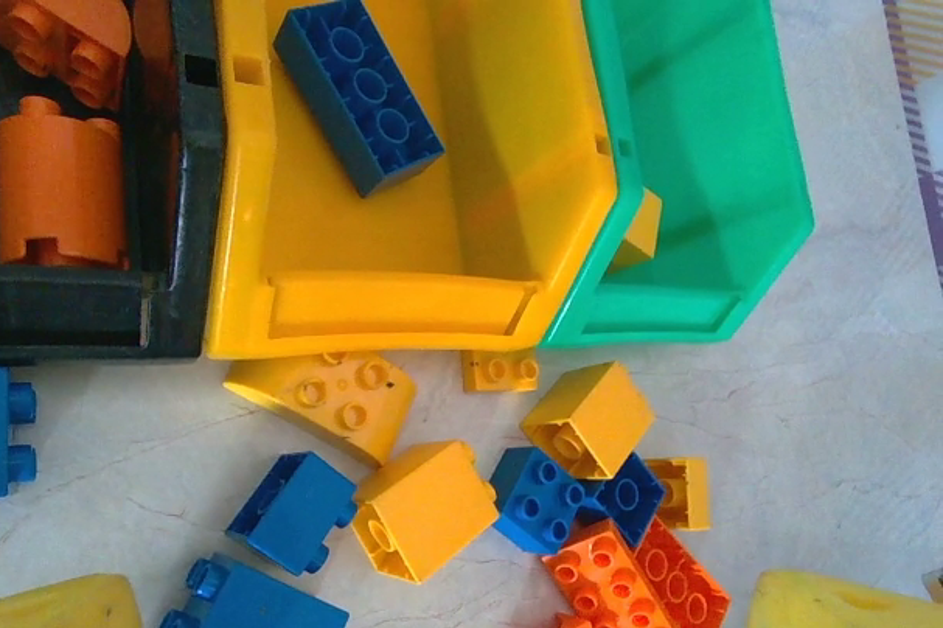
### For a loop over y counting down from height-1 in top-left-origin pixel coordinates, which is reached first, the orange brick at column 595, row 574 or the blue brick at column 344, row 70?
The orange brick.

### Suppose a detector swapped the horizontal pixel positions of the orange brick at column 595, row 574 and the blue brick at column 344, row 70, with x growing rightward. Would the x-value it gives the orange brick at column 595, row 574 be too small or too large?
Too small.

### Hauling the blue brick at column 344, row 70 over to the orange brick at column 595, row 574, which side of the blue brick at column 344, row 70 is the trailing side, right or left?
Left.

### Measuring in pixels up from the bottom edge of the photo, is the blue brick at column 344, row 70 at a greater height than the orange brick at column 595, row 574?
Yes.

